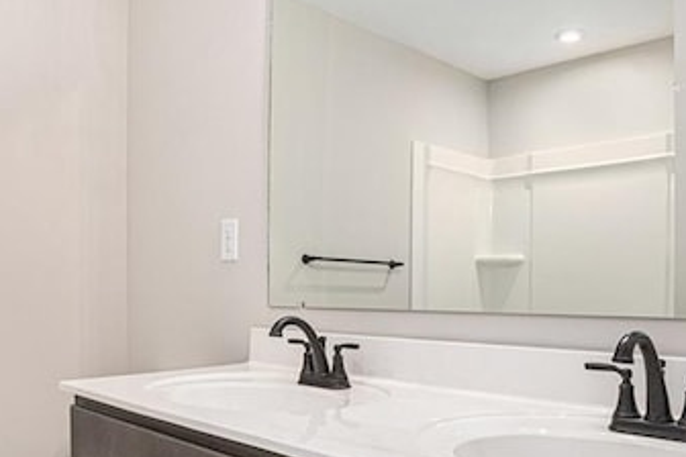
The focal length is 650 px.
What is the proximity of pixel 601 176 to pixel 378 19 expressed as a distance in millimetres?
751

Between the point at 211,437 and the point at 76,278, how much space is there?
152cm

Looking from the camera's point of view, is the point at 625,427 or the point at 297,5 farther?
the point at 297,5

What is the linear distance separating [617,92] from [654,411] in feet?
1.95

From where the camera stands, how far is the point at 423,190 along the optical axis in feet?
5.03

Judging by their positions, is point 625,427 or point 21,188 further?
point 21,188

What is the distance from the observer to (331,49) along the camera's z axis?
182cm

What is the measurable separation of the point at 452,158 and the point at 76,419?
104 centimetres

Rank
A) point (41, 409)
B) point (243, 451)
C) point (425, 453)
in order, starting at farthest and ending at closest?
point (41, 409) → point (243, 451) → point (425, 453)

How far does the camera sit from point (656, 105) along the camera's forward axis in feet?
3.80

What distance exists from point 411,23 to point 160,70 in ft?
3.74

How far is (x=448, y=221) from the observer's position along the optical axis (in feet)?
4.82

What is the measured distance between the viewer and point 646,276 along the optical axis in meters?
1.13

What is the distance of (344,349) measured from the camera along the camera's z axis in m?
1.59

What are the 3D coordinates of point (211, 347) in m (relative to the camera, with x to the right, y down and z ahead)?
(-0.42, 0.39, 2.10)

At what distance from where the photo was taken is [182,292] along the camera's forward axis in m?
2.25

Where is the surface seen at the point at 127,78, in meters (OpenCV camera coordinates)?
(-0.80, -0.55, 2.61)

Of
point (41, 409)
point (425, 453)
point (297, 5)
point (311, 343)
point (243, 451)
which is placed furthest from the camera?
point (41, 409)

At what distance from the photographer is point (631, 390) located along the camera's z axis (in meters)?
0.98

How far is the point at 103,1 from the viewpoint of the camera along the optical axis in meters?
2.58

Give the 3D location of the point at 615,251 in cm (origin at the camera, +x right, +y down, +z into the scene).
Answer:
(51, 4, 118)

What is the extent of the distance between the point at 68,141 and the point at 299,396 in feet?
4.78

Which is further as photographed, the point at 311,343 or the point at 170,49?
the point at 170,49
